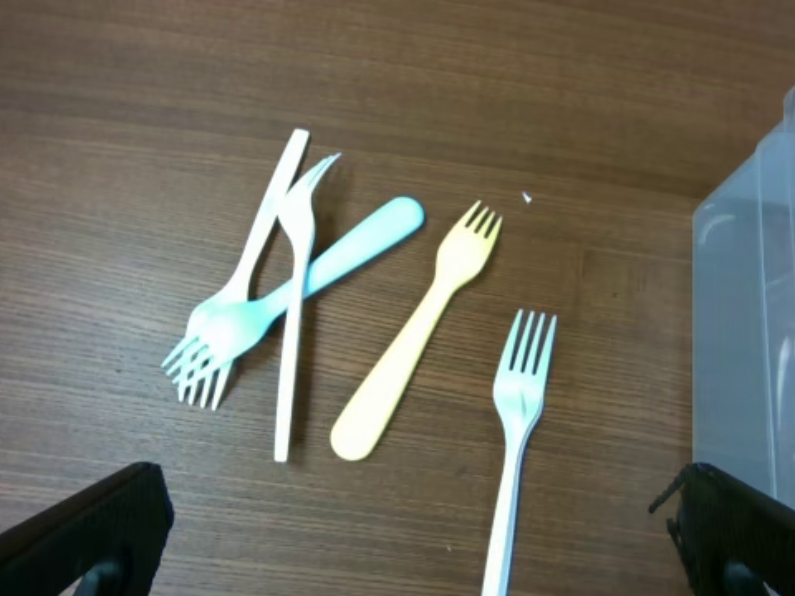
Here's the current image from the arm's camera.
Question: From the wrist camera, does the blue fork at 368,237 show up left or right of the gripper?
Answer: left

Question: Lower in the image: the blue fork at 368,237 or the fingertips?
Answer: the fingertips

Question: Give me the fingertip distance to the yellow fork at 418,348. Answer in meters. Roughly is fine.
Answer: approx. 0.19 m

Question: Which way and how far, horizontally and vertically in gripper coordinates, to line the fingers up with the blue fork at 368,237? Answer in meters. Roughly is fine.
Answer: 0.03 m left, 0.03 m down

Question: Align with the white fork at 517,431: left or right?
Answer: right

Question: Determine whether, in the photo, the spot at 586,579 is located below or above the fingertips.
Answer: below

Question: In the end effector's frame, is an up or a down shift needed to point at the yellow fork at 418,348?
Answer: down

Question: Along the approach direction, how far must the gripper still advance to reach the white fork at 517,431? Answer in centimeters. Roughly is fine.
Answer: approx. 14 cm

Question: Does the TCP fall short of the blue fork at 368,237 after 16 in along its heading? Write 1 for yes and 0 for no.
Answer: 0

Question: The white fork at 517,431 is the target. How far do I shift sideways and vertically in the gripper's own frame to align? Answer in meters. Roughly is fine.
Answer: 0.05 m right, 0.11 m down

